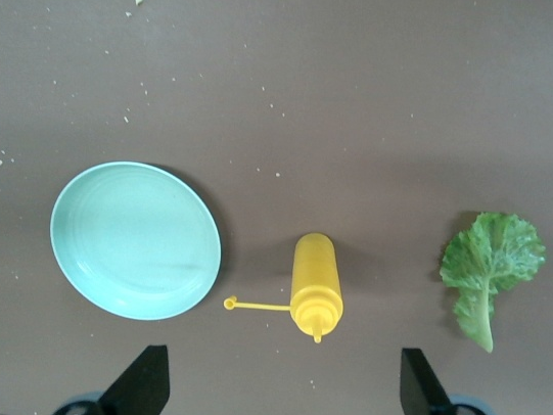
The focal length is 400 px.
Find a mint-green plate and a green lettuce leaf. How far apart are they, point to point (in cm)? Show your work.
Mint-green plate: at (135, 241), depth: about 47.9 cm
Green lettuce leaf: at (497, 255), depth: about 46.2 cm
Difference in the image plane: about 43.2 cm
Depth difference = 47.9 - 46.2 = 1.7 cm
Distance = sqrt(difference in the image plane^2 + depth difference^2) = sqrt(43.2^2 + 1.7^2) = 43.2 cm
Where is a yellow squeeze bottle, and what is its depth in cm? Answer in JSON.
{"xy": [315, 308], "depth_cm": 33.9}
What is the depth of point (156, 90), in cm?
42.6
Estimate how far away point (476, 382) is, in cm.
54.2
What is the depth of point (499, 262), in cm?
46.2
